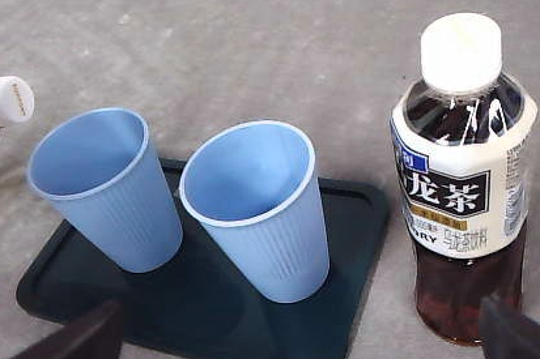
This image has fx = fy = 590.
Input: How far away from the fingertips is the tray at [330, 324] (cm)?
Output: about 26.6 centimeters
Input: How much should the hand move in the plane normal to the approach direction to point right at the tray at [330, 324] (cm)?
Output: 1.9 centimeters right and 15.5 centimeters down
